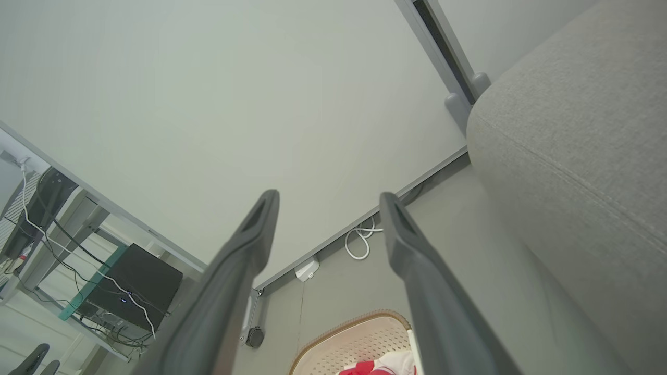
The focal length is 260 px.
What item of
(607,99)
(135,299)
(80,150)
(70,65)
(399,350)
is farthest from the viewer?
(135,299)

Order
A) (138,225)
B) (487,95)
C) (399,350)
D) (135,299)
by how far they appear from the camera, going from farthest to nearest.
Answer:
(135,299), (138,225), (399,350), (487,95)

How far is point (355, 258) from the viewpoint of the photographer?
84.4 cm

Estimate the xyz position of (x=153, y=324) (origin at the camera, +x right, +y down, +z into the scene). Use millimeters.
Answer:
(-1146, 903, 1586)

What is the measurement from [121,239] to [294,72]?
6.929ft

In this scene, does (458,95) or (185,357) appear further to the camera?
(458,95)

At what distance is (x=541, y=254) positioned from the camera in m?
0.327

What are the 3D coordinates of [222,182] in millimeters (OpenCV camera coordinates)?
(-324, -8, 756)

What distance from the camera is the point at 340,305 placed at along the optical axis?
29.62 inches

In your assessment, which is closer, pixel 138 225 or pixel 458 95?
pixel 458 95

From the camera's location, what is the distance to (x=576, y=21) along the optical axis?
324mm

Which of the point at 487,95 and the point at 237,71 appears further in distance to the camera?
the point at 237,71

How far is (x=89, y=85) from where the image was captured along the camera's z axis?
23.79 inches

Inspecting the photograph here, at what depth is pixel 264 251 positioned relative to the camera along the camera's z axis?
0.086m

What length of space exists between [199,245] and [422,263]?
958mm

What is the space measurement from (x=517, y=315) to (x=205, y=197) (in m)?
0.824

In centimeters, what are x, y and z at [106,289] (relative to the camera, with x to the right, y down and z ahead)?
(-136.1, 63.3, 147.4)

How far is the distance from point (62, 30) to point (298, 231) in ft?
2.593

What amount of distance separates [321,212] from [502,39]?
67.0 centimetres

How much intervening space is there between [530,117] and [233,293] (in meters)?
0.343

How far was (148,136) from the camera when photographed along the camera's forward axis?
26.63 inches

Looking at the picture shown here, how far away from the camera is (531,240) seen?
0.332m

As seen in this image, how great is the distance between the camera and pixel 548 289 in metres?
0.440
